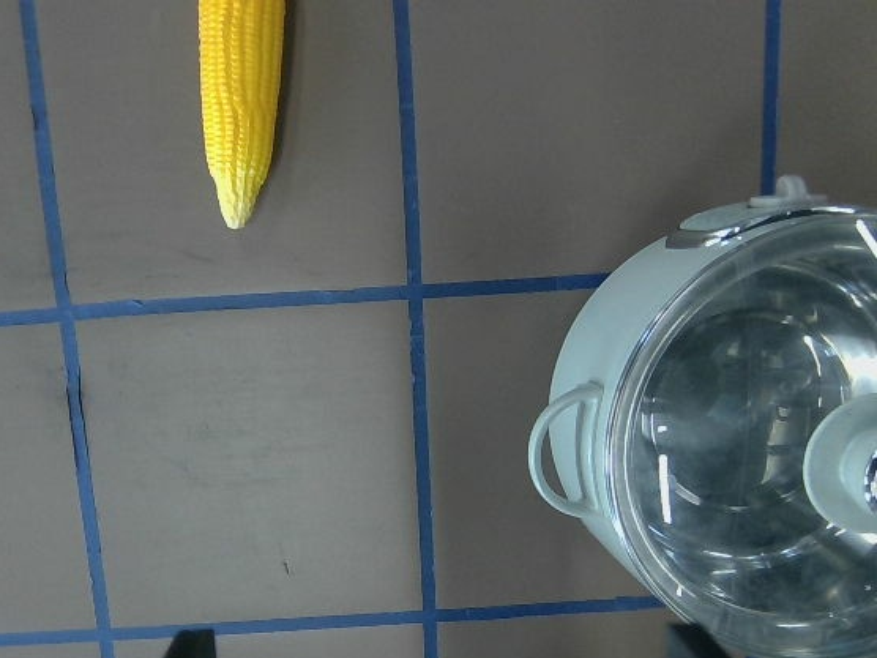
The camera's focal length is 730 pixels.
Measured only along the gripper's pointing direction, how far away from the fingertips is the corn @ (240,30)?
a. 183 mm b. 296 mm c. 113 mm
b

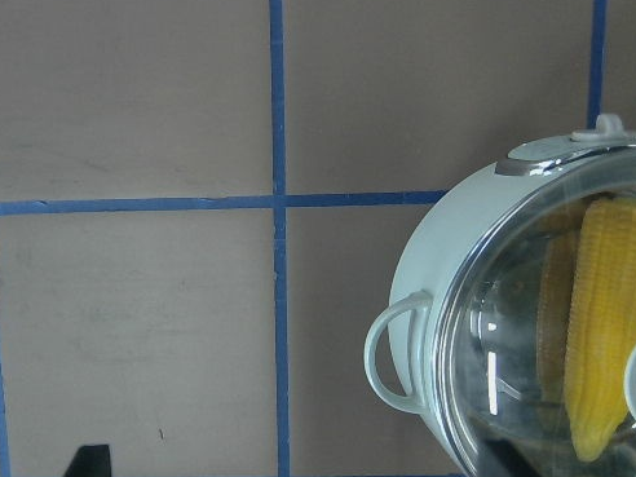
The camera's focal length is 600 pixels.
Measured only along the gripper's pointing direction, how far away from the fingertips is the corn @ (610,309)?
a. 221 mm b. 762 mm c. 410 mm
a

